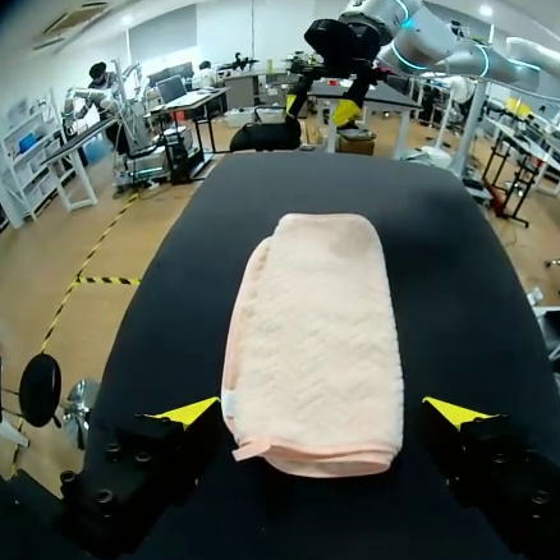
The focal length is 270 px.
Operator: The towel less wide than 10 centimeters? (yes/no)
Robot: No
